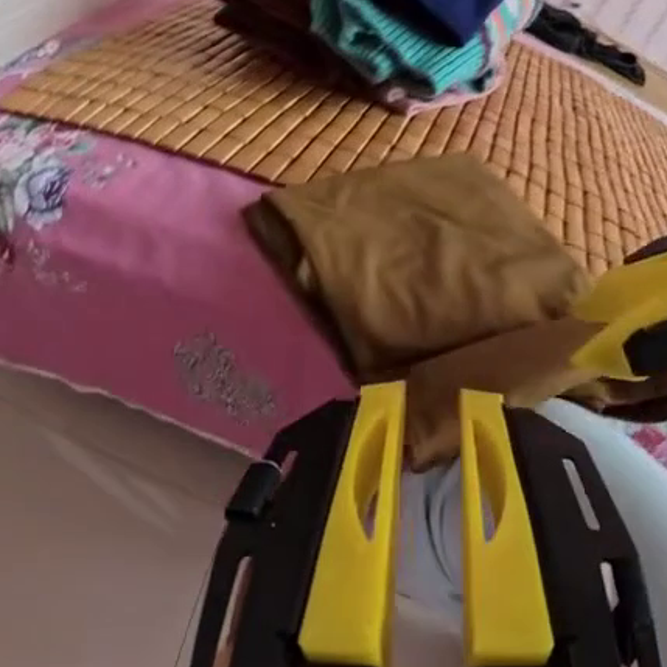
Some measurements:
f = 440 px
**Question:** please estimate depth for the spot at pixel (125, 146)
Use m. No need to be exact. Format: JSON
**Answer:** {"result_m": 0.33}

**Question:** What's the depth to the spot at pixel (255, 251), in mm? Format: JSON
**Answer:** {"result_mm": 285}

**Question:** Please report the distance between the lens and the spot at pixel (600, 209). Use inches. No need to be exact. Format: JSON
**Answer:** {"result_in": 15}

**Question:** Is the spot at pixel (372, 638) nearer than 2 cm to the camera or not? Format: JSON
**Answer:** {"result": false}

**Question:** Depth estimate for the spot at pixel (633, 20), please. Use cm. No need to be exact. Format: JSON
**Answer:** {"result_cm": 134}

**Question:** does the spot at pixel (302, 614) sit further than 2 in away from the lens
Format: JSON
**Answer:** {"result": true}

